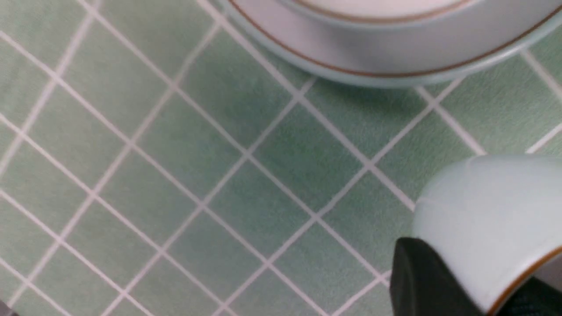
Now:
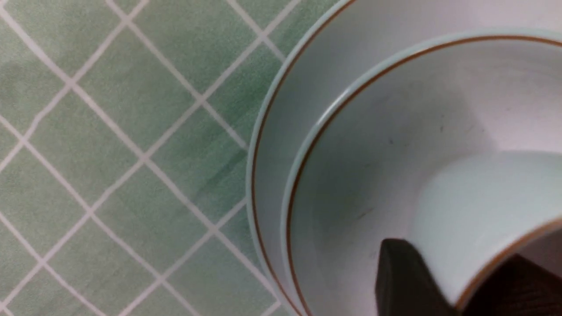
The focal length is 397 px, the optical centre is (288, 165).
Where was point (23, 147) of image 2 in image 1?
out of view
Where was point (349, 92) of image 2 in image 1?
out of view
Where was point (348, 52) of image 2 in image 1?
out of view
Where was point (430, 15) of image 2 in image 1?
out of view
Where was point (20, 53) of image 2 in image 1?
out of view
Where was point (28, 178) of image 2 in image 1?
out of view
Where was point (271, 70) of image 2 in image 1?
out of view
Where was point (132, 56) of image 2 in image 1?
out of view
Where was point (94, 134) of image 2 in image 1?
out of view
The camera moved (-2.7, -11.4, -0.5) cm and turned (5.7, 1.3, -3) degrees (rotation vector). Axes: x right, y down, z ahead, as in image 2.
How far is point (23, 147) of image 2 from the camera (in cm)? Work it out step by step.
In image 1: out of view, so can't triangulate
Estimated depth ≈ 19.8 cm
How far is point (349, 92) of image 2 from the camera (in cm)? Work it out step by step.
In image 1: out of view, so can't triangulate
Estimated depth ≈ 16.0 cm
